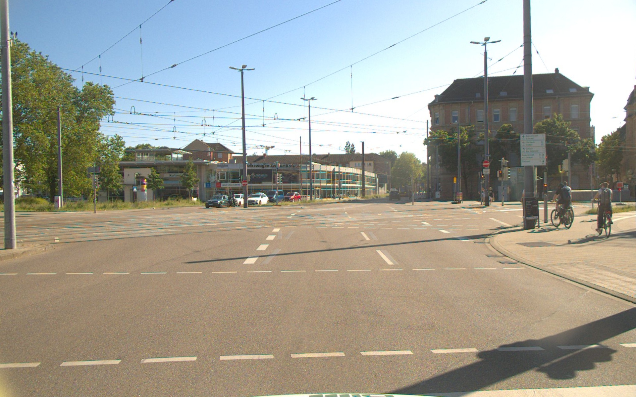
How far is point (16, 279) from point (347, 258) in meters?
7.01

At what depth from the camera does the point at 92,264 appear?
1184 cm

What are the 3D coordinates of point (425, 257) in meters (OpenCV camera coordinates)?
(2.56, 1.49, 13.43)

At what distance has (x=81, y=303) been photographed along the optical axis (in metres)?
7.56

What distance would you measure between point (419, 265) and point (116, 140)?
2959 inches

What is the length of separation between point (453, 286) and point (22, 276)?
7984mm

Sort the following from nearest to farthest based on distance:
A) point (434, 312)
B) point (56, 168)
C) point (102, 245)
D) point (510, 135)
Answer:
point (434, 312) → point (102, 245) → point (56, 168) → point (510, 135)

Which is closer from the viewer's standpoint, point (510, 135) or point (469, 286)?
point (469, 286)

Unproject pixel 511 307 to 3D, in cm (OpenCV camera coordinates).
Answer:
(263, 149, 746)

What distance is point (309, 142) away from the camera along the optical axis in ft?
253

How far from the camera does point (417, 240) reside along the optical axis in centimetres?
1778

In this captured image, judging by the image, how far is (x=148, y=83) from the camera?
20.1 meters

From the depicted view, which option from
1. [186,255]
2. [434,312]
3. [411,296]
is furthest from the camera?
[186,255]

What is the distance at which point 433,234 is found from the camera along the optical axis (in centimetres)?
2001

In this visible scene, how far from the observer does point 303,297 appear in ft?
26.2

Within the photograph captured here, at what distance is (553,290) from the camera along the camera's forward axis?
29.1 feet

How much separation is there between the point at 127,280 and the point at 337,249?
261 inches

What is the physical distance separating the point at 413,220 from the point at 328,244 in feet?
38.3

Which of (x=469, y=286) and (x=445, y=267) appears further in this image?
(x=445, y=267)

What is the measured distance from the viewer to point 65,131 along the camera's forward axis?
6549cm

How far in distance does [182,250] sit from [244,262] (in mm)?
3170

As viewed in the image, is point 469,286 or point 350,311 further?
point 469,286

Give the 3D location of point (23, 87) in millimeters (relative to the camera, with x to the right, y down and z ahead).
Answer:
(-34589, -11836, 61637)
